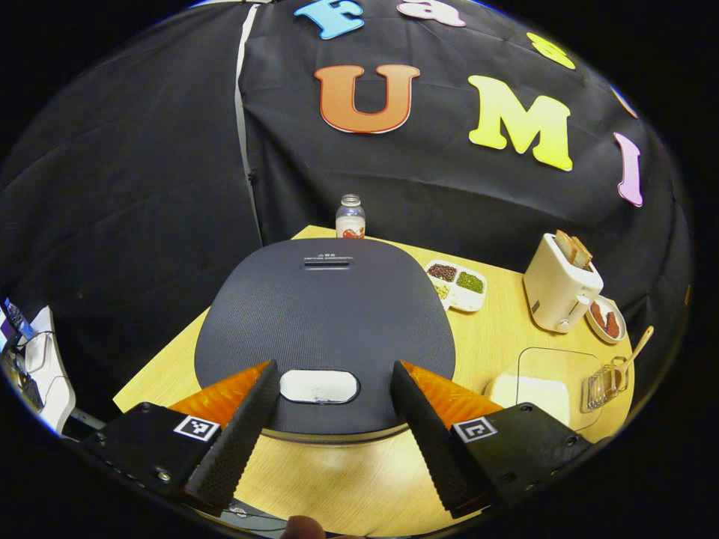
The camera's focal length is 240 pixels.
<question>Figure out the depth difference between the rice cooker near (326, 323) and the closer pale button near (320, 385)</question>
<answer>1.6 inches</answer>
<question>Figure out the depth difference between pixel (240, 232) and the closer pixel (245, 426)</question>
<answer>29.1 inches</answer>
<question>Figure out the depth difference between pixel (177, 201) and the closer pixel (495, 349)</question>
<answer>7.1 inches</answer>
